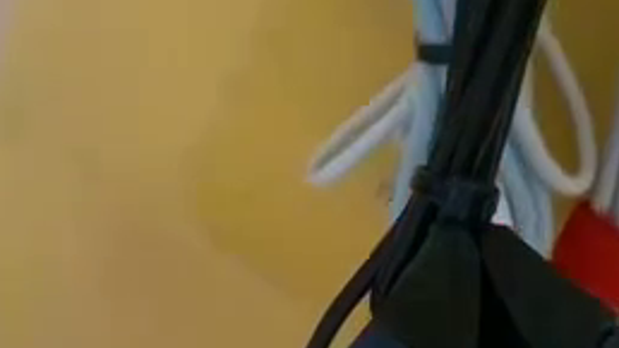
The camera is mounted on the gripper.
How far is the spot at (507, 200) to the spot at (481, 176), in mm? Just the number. 21
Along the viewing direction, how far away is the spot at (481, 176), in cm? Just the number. 11.0
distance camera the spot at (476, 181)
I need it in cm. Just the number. 10.9
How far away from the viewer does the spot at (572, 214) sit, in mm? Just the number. 138
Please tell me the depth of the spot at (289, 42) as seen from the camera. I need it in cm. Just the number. 17.5
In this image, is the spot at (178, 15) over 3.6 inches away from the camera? Yes
